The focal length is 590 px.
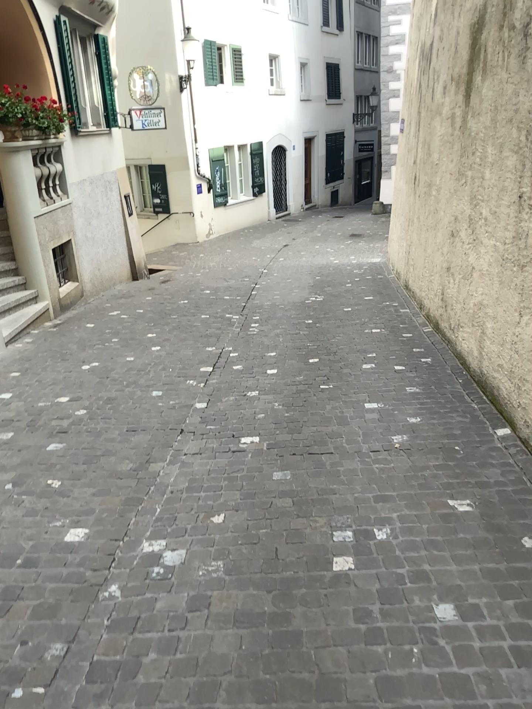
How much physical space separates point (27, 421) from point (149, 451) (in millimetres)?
1202

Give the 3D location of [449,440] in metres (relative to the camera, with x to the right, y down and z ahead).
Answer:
(1.14, 0.58, 3.65)

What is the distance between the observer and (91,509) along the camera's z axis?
310 cm

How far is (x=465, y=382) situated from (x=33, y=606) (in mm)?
3547

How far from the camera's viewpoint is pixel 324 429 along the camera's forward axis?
3.97 m

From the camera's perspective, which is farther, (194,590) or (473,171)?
(473,171)

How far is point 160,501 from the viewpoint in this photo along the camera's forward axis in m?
3.15

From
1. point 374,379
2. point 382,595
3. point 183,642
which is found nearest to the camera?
point 183,642

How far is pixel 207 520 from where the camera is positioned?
9.55 ft

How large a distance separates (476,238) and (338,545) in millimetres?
2842

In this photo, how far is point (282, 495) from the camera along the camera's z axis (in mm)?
3102

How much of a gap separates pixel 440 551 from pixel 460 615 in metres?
0.40

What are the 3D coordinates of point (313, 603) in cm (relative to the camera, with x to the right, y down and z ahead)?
(18, 97, 224)

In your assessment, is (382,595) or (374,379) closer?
(382,595)

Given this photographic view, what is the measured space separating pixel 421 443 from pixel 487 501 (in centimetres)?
77

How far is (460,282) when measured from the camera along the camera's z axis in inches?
192

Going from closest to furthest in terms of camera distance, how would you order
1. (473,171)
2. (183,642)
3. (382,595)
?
1. (183,642)
2. (382,595)
3. (473,171)

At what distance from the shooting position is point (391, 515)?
282 centimetres

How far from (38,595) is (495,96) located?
13.3 feet

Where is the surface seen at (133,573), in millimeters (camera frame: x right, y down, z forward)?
(-564, 970, 2533)

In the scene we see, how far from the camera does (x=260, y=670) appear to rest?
1.95 meters

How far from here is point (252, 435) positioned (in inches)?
156

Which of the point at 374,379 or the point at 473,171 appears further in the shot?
the point at 374,379
